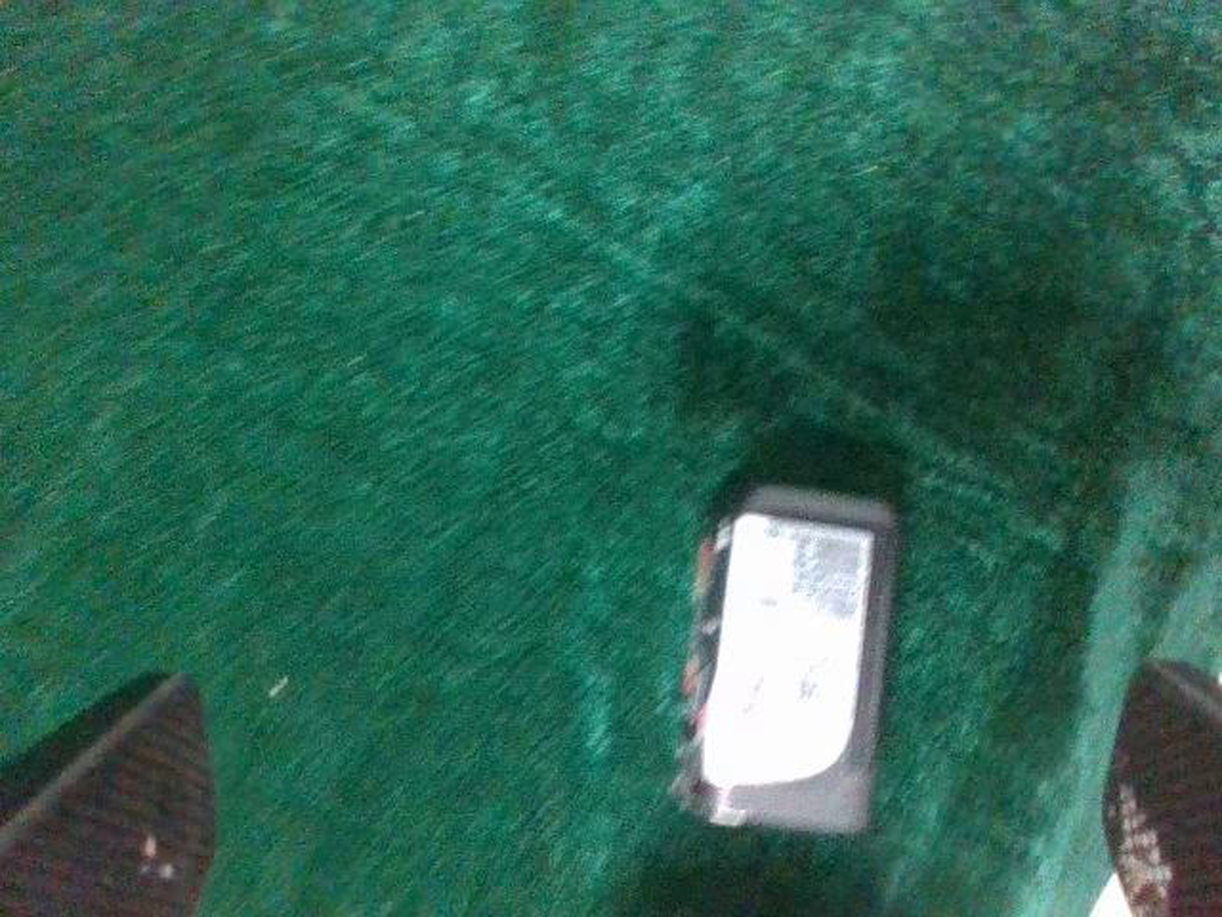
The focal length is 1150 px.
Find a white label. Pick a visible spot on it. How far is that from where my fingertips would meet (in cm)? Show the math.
Where the fingertips would meet: pixel (653, 747), depth ≈ 12.4 cm
White label: pixel (783, 696), depth ≈ 27.0 cm
Forward = object depth - fingertip depth = 27.0 - 12.4 = 14.6 cm
Right of the fingertips ≈ 3.4 cm
Down from the fingertips ≈ 2.4 cm
Straight-line distance = √(forward² + right² + down²) = √(14.6² + 3.4² + 2.4²) = 15.2 cm
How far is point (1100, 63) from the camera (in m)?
0.329
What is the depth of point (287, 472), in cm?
29.8
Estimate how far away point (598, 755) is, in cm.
30.5
